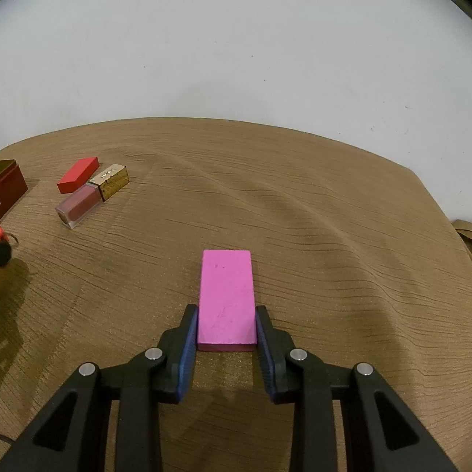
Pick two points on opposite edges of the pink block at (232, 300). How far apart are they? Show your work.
True span: about 2.9 cm
Edge pixels: (199, 300), (254, 301)
Apparent span = sqrt((254 - 199)^2 + (301 - 300)^2) = 55 px
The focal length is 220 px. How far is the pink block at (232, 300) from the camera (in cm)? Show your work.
Distance from the camera = focal length * true span / apparent span = 220 * 2.9 / 55 = 11.6 cm
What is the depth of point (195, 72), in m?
0.312
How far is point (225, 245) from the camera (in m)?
0.168
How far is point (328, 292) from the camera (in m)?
0.142
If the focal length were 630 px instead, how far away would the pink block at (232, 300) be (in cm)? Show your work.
Distance from the camera = focal length * true span / apparent span = 630 * 2.9 / 55 = 33.2 cm
